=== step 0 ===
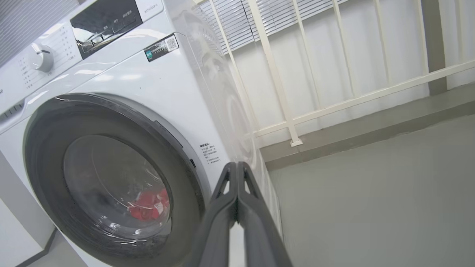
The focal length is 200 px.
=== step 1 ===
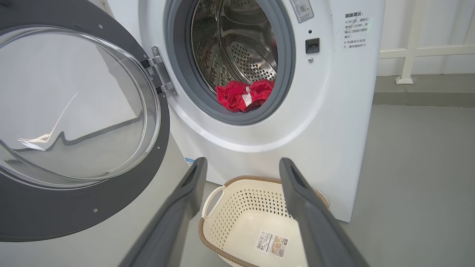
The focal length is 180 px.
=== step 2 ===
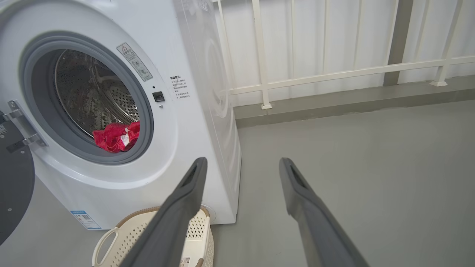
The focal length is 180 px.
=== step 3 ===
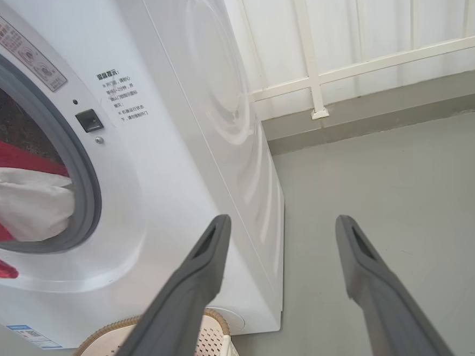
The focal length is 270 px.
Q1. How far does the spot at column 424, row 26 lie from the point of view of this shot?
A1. Measured from the camera, the spot at column 424, row 26 is 97.7 cm away.

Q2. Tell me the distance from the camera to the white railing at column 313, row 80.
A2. From where the picture was taken, the white railing at column 313, row 80 is about 111.1 cm away.

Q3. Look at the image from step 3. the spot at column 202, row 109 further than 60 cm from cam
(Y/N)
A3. N

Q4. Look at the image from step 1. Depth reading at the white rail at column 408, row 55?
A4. Measured from the camera, the white rail at column 408, row 55 is 87.7 cm away.

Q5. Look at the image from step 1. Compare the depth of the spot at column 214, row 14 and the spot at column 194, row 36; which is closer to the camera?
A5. Of the spot at column 214, row 14 and the spot at column 194, row 36, the one in front from the camera's view is the spot at column 194, row 36.

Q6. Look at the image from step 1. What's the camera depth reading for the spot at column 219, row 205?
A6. The spot at column 219, row 205 appears at a camera distance of 52.6 cm.

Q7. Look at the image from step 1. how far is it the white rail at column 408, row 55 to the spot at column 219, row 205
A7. The actual distance between the white rail at column 408, row 55 and the spot at column 219, row 205 is close to 117.9 cm.

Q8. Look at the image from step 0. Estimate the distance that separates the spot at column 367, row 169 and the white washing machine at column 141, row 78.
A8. Between the spot at column 367, row 169 and the white washing machine at column 141, row 78, the distance is 99.3 cm.

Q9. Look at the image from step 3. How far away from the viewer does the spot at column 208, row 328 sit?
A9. The spot at column 208, row 328 appears at a camera distance of 45.1 cm.

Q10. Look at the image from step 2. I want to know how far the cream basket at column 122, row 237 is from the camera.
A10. In camera coordinates, the cream basket at column 122, row 237 has a depth of 53.5 cm.

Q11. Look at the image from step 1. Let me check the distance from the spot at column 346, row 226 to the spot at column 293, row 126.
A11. The spot at column 346, row 226 and the spot at column 293, row 126 are 33.0 cm apart.

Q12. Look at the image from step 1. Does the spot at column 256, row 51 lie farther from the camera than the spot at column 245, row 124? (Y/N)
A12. Y

